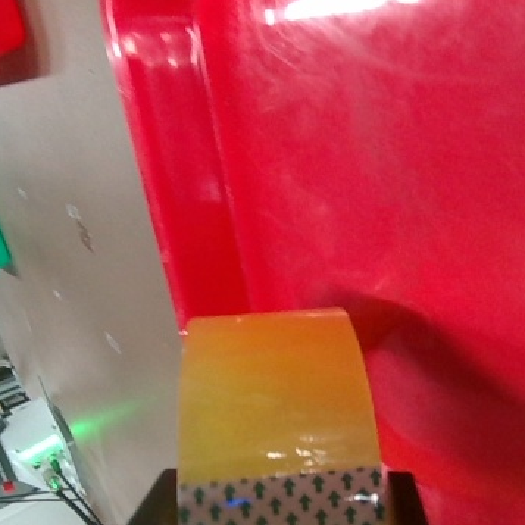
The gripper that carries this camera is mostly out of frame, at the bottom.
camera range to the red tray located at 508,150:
134 millimetres
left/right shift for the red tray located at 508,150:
right: 53 millimetres
